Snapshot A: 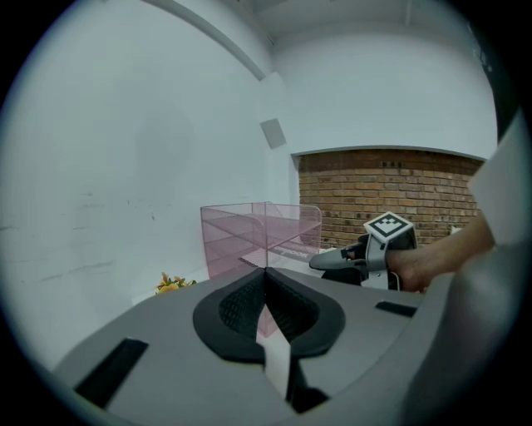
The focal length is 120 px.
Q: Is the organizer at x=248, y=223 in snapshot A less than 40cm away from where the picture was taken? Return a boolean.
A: true
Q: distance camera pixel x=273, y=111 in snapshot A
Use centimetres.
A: ~75.7cm
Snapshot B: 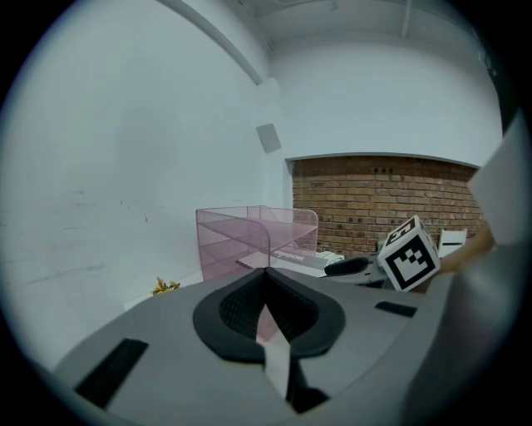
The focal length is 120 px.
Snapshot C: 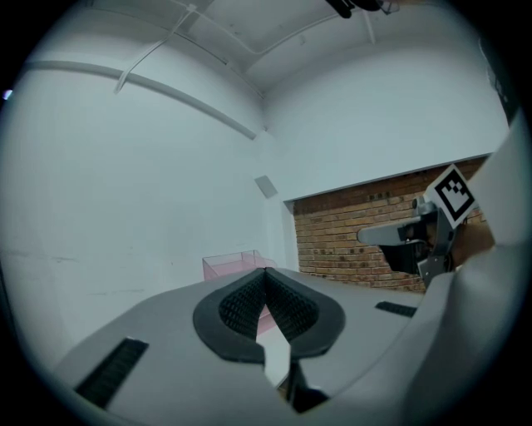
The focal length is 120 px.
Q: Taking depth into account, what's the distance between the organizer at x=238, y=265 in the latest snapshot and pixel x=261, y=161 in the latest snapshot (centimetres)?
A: ~88.1cm
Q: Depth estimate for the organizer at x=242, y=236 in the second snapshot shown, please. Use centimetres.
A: ~22.1cm
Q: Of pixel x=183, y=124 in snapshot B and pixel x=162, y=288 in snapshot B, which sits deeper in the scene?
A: pixel x=183, y=124 in snapshot B
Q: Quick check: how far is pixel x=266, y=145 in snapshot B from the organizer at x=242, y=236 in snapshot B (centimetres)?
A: ~90.7cm
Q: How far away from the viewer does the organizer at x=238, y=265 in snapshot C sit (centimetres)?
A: ~66.9cm
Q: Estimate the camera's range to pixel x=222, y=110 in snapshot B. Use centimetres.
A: ~54.7cm
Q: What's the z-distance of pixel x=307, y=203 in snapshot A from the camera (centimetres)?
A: ~105.5cm
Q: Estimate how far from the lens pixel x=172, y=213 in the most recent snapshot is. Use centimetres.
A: ~57.6cm
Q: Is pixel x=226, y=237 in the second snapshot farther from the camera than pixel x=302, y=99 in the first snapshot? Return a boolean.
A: false
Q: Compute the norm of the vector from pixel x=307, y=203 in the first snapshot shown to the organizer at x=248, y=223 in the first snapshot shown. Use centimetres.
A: ~94.1cm
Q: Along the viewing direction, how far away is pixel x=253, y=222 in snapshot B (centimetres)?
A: ~19.6cm
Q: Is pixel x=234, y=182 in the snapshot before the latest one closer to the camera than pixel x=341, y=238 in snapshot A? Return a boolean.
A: true
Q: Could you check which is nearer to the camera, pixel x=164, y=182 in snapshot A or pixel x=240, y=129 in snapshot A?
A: pixel x=164, y=182 in snapshot A
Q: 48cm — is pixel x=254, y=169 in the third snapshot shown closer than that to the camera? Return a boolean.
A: false
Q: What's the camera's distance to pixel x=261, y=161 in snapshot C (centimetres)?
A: ~108.9cm
